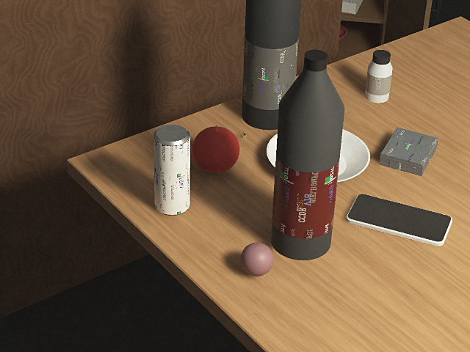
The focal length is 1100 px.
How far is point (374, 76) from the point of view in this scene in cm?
189.7

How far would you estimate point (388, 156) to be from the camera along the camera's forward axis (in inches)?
69.12

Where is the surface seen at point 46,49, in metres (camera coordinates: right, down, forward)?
(-0.355, -0.239, 2.076)

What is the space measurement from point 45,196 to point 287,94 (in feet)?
3.063

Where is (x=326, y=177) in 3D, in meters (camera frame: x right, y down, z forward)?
(0.124, 0.002, 1.496)

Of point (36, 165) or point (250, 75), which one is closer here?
point (250, 75)

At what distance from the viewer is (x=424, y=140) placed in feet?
5.872

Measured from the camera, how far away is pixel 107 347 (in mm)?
2291

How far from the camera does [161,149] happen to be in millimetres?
1579

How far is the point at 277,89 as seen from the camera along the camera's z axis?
1801mm

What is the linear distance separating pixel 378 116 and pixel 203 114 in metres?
0.300

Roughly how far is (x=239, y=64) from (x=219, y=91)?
0.238 ft

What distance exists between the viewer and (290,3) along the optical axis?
1.715 meters

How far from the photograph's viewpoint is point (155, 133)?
1.589 metres

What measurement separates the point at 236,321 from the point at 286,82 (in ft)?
1.604

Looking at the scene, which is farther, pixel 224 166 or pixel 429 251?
pixel 224 166

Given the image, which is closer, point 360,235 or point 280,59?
point 360,235
